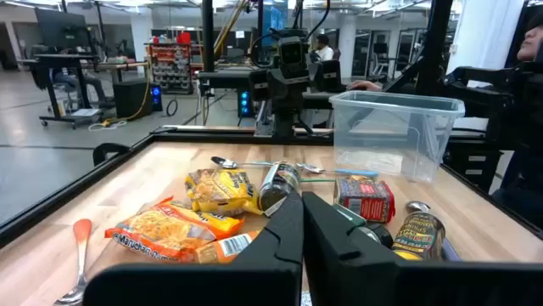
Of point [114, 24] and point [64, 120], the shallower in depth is point [64, 120].
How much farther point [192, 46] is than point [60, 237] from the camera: 474 cm.
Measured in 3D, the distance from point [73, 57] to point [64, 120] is 91 cm.
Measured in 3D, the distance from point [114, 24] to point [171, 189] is 555 cm.
